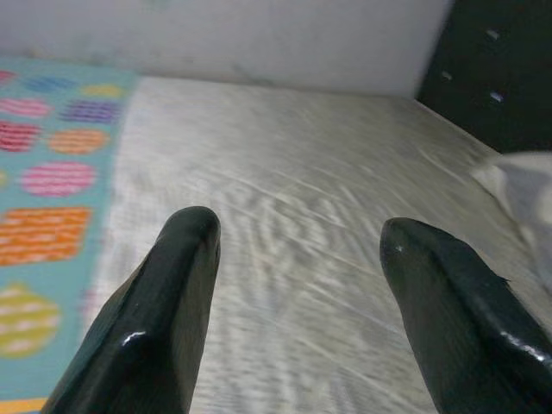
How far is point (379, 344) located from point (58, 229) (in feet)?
1.79

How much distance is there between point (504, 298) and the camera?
6.4 cm

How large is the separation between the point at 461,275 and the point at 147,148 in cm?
87.3

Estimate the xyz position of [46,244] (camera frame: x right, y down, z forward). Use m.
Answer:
(-0.371, 0.056, 0.550)

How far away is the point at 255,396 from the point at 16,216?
1.638 ft

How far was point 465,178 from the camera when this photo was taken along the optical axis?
40.77 inches

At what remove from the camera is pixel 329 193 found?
0.82 m

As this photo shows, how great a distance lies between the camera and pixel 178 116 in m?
1.03

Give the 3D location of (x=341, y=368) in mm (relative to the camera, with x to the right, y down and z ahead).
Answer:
(83, 211, 461)

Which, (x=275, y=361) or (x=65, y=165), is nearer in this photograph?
(x=275, y=361)

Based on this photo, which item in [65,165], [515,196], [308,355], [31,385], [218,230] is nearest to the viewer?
[218,230]

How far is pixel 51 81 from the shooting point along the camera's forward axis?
3.443 feet

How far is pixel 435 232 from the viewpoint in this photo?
86 millimetres

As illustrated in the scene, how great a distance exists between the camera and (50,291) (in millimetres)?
483

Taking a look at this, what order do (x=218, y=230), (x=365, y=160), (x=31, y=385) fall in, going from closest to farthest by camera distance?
(x=218, y=230) < (x=31, y=385) < (x=365, y=160)

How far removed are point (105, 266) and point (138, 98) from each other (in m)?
0.72

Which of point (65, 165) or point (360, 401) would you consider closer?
point (360, 401)

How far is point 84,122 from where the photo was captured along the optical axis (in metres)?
0.89

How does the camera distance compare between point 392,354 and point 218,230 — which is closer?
point 218,230

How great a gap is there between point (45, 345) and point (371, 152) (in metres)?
0.92

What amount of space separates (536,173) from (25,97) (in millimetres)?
1332

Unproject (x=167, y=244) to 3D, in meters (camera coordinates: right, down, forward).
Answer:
(-0.025, 0.008, 0.078)

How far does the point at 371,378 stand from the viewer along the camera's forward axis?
45.7cm
